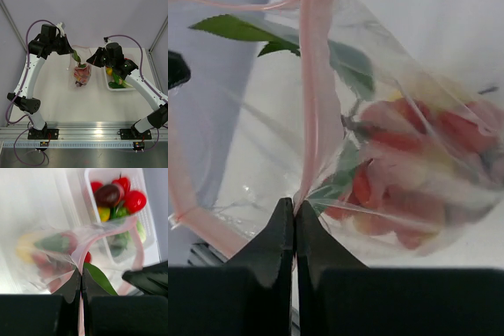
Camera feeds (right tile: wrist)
> what depth is the point at (369, 298) at
(in centimetres) Answer in a sentence.
The range from the camera to the point at (369, 298) is 3.3 cm.
> how far between the point at (469, 66) and the point at (207, 189)
(in centimetres) Answer in a sentence.
From the point at (469, 66) to the point at (207, 189) it is 58.7 cm.
> So how far away from us is the point at (212, 189) in this picture in centimetres? Answer in a sentence.
In this image, the depth of the point at (212, 189) is roughly 76.6 cm.
> How big is the depth gap between the point at (207, 189) and the point at (473, 41) in centimetres? Answer in a sentence.
From the viewpoint, the point at (207, 189) is farther than the point at (473, 41) by approximately 31.8 cm.
> ok so the point at (287, 251) and the point at (272, 148), which one is further away from the camera in this shot
Answer in a sentence.
Of the point at (287, 251) and the point at (272, 148), the more distant from the viewpoint is the point at (272, 148).
> Please tell me the depth of the point at (469, 66) as seen from the camera. (in centimetres) Answer in a sentence.
The depth at the point at (469, 66) is 44.9 cm.
> Straight-line distance, the point at (272, 148) to the point at (473, 41) in centimetres? Answer in a sentence.
The point at (272, 148) and the point at (473, 41) are 38.5 cm apart.
